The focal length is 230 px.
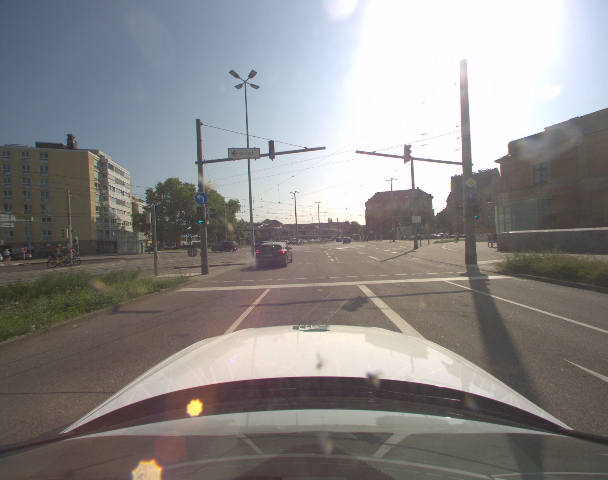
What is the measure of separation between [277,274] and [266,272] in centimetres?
104

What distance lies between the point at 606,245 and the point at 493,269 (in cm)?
870

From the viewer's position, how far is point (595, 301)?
5.20 metres

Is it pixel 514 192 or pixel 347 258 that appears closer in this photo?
pixel 347 258

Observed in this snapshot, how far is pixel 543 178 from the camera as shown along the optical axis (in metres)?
31.0

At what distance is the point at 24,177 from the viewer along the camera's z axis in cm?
4711

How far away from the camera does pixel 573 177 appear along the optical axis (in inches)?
989

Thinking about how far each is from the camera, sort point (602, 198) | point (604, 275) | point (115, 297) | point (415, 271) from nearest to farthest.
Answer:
1. point (115, 297)
2. point (604, 275)
3. point (415, 271)
4. point (602, 198)

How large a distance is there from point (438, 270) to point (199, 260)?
62.8 feet

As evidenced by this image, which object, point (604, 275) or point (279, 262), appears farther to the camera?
point (279, 262)

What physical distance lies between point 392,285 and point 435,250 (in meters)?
17.4

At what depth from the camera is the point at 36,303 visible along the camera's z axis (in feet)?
16.2

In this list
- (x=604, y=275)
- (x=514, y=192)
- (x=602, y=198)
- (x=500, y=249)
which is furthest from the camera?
(x=514, y=192)

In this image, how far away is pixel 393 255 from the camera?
19.8 m

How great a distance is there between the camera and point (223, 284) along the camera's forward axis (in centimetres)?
824

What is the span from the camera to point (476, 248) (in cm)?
2032

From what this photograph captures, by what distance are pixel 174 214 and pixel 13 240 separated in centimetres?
2929

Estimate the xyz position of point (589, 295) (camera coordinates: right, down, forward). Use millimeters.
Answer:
(7010, 1391, 5664)

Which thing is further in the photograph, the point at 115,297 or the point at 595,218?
the point at 595,218

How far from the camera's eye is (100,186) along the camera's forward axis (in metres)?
54.5

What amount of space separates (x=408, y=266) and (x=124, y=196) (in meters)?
77.4

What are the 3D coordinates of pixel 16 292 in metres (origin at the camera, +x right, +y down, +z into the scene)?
(-7.41, 1.35, 5.78)

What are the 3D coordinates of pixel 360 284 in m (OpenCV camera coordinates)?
(1.73, 1.50, 7.53)
